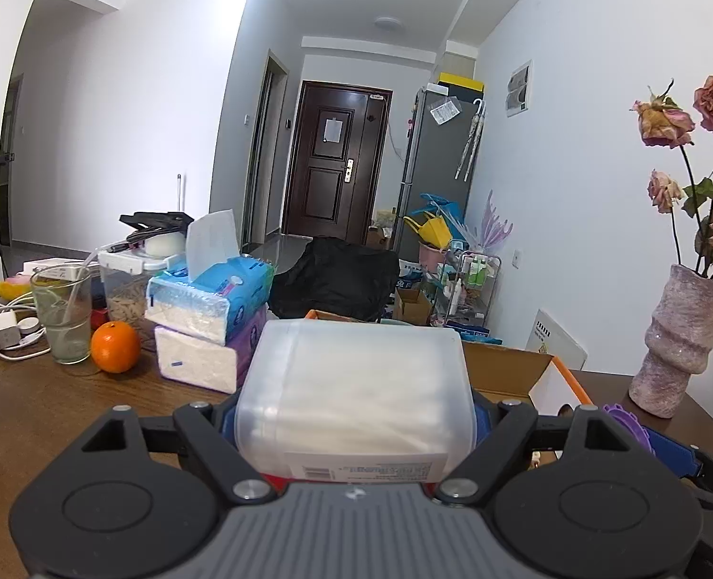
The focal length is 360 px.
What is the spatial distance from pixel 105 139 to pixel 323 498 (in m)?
3.32

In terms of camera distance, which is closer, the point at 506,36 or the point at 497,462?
the point at 497,462

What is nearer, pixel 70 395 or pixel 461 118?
pixel 70 395

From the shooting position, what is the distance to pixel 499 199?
83.03 inches

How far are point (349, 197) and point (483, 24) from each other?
9.043 ft

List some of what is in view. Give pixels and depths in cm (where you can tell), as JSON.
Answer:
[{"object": "translucent white plastic box", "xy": [354, 390], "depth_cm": 11.0}, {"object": "straw", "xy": [74, 291], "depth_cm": 32.2}, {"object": "food container", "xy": [126, 286], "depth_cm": 37.0}, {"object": "wooden table", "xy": [36, 409]}]

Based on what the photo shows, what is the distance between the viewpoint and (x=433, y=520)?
1.95 inches

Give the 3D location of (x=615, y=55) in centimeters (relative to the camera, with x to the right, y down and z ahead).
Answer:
(96.8, -88.6, 83.8)

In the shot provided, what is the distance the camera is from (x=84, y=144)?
7.403ft

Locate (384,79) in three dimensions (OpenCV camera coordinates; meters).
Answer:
(0.354, -2.687, 3.964)

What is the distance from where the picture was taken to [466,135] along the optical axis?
8.667 feet

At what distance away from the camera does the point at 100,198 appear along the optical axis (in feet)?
7.91

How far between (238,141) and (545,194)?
2405mm

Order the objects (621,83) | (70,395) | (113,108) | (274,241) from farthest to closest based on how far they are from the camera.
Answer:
1. (274,241)
2. (113,108)
3. (621,83)
4. (70,395)

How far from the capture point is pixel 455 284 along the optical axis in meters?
1.95

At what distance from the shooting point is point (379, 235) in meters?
4.31

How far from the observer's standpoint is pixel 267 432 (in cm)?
10.1

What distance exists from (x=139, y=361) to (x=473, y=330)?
70.24 inches
